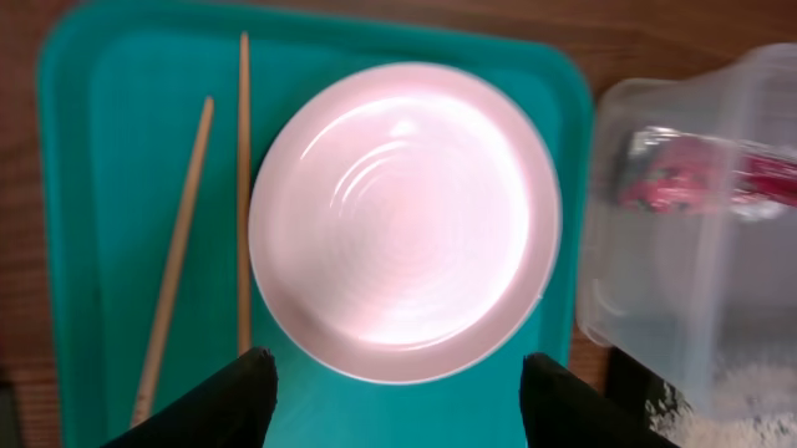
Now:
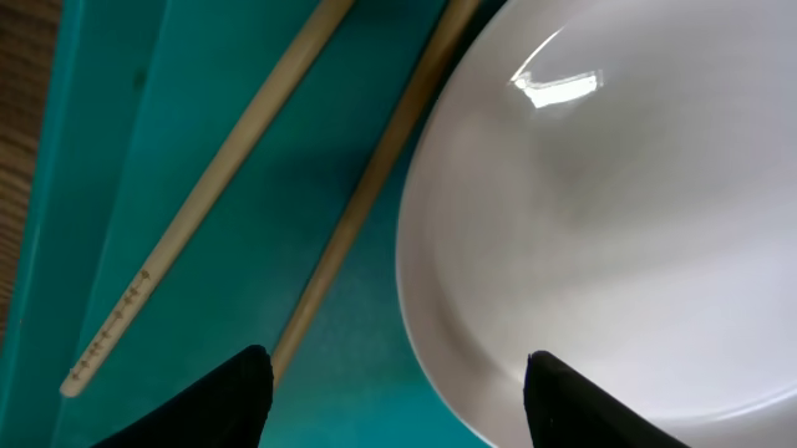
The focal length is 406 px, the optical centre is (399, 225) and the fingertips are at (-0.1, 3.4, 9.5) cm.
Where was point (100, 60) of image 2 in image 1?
[75, 293]
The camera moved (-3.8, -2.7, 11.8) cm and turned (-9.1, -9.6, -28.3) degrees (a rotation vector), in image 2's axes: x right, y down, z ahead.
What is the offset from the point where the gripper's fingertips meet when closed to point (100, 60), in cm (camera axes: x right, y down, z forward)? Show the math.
Same point in image 1: (75, 293)
Lens distortion: small
With the camera's turn undone = (75, 293) rotated by (9.1, 9.6, 28.3) degrees = (189, 96)
Shift in x = 189 - 100 = 89 px
Pixels from centre = 189 - 399 = -210 px
Depth = (focal length * move right - pixels from centre * move ahead) / shift = (406 * (-3.8) - (-210) * 11.8) / 89 = (-1542.8 - (-2478)) / 89 = 935.2 / 89 = 10.5 cm
Right of the camera = (x - centre x) * depth / focal length = (100 - 399) * 10.5 / 406 = -7.7 cm
Down from the camera = (y - centre y) * depth / focal length = (60 - 225) * 10.5 / 406 = -4.3 cm
Offset = (right, down, depth) - fingertips = (-7.7, -4.3, 10.5) - (-0.1, 3.4, 9.5) = (-7.6, -7.7, 1.0) cm
If I closed now, would that point be between the fingertips? no
